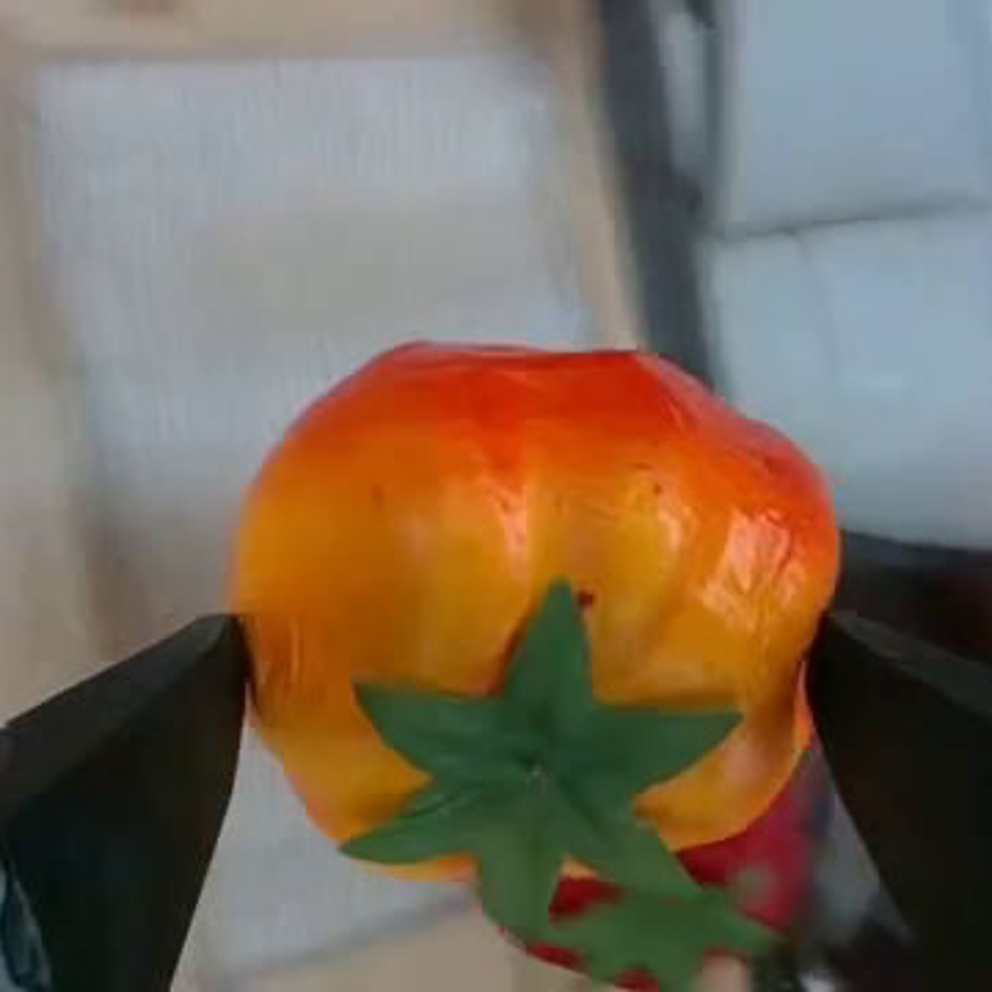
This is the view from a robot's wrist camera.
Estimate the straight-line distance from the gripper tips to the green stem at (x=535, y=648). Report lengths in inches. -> around 0.8 in
